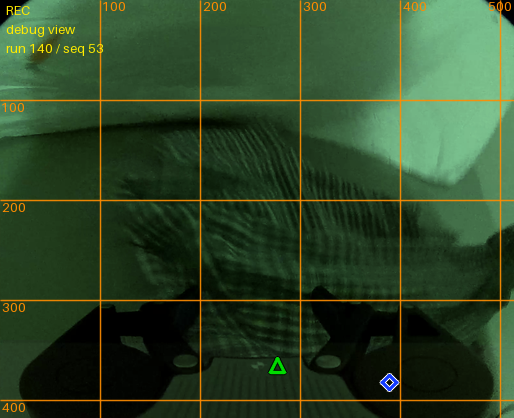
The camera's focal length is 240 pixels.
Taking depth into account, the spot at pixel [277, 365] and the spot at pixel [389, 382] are 0.03 meters apart.
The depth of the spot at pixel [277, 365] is 0.05 meters.
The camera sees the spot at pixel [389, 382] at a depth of 0.04 meters.
